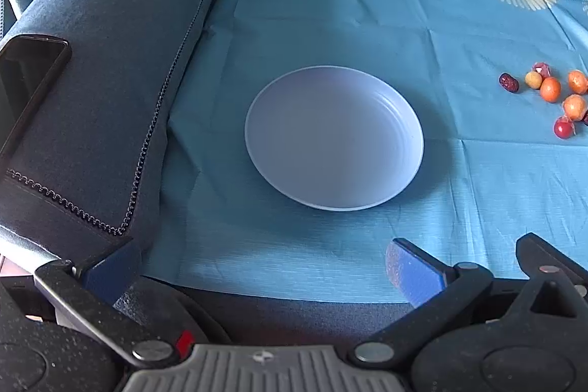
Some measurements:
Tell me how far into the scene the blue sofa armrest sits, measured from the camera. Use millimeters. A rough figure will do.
341
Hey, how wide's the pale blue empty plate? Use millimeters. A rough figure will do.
198
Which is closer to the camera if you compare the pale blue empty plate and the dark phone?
dark phone
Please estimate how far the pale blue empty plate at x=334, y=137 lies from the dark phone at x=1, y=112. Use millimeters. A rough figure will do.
339
